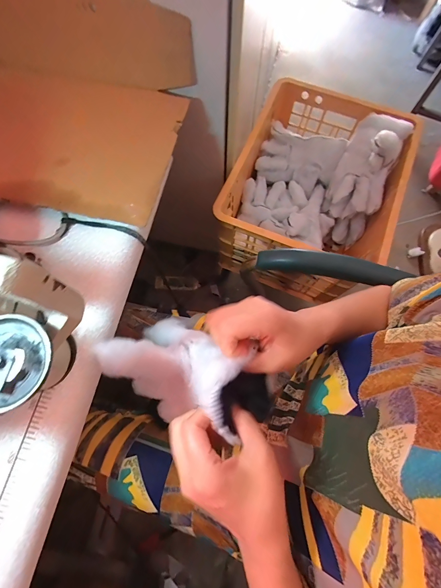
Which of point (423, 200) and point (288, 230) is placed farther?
point (423, 200)

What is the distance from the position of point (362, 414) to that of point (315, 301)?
59.4 cm

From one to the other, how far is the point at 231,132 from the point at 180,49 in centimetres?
20.4

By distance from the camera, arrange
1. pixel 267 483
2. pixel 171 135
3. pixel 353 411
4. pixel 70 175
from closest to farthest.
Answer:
pixel 267 483
pixel 353 411
pixel 70 175
pixel 171 135

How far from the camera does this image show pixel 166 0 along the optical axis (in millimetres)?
417

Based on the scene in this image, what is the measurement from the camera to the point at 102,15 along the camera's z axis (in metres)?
0.388

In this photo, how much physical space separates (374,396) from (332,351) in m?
0.099

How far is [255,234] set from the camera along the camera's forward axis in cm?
60.3

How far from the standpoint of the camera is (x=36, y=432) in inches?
11.58

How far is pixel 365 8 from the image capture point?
1.766 m

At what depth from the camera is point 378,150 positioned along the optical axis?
0.587m

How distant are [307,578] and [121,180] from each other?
469 mm

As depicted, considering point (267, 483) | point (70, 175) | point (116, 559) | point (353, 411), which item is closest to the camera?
point (267, 483)

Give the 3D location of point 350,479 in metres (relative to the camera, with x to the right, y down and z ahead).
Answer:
(0.114, 0.162, 0.245)

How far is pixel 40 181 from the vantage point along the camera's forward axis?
362 millimetres

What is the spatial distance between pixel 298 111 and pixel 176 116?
1.718 ft

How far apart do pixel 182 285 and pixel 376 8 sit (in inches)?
85.19

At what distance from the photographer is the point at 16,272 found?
0.146 meters

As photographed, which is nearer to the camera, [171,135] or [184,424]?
[184,424]

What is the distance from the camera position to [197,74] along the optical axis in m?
0.449

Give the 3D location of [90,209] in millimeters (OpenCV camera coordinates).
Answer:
(-161, -105, 347)

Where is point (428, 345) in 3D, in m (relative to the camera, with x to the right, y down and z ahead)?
(0.171, 0.042, 0.231)

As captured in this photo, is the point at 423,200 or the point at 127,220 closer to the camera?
the point at 127,220
